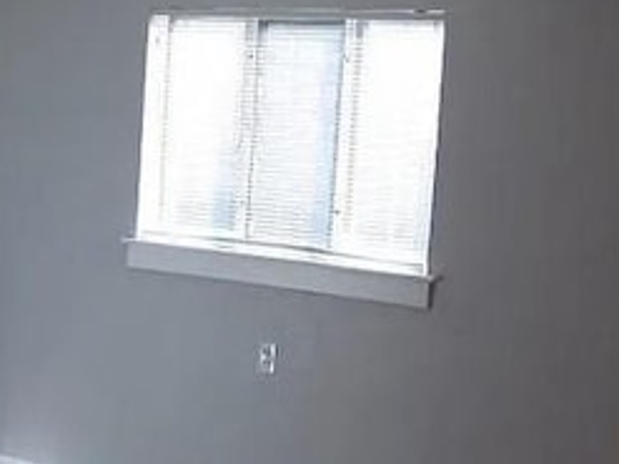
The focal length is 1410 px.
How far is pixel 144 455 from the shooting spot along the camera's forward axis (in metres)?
5.41

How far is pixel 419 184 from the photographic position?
16.0ft

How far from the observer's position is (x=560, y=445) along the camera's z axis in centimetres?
462

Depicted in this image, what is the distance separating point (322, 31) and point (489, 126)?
0.73 meters

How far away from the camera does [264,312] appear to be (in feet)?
16.8

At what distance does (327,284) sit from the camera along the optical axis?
196 inches

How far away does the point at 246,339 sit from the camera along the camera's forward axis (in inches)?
204

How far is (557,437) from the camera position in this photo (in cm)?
463

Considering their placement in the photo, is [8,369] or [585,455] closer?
[585,455]

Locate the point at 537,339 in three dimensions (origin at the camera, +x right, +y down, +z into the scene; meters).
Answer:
(0.73, 0.35, 4.64)

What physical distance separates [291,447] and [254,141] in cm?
112

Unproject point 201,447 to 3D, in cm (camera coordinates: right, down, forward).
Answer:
(-41, 81, 528)

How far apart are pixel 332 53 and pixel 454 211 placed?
733mm

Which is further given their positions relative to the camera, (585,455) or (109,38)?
(109,38)

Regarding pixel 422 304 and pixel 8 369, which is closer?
pixel 422 304

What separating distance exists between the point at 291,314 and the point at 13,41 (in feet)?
5.38

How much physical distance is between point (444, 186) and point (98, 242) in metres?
1.46

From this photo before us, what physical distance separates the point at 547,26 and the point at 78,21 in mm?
1869

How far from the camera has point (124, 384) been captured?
5.45 meters

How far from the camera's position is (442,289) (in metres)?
4.79

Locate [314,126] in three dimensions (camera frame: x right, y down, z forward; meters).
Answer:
(0.02, -0.37, 5.06)
